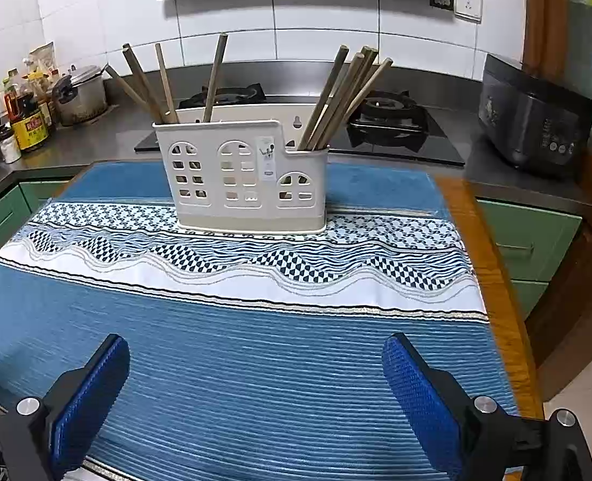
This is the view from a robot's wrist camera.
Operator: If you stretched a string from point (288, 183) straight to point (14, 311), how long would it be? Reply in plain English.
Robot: Looks like 14.6 inches.
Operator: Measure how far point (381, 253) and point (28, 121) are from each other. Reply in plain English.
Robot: Just about 42.5 inches.
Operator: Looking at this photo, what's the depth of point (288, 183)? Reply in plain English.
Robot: About 14.3 inches from the camera.
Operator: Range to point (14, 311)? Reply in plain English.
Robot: I'd estimate 11.4 inches.
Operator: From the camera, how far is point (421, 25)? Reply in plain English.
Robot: 32.7 inches or so.
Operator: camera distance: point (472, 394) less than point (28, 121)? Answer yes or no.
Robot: Yes
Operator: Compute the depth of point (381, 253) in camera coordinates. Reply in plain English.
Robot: It's 14.6 inches away.
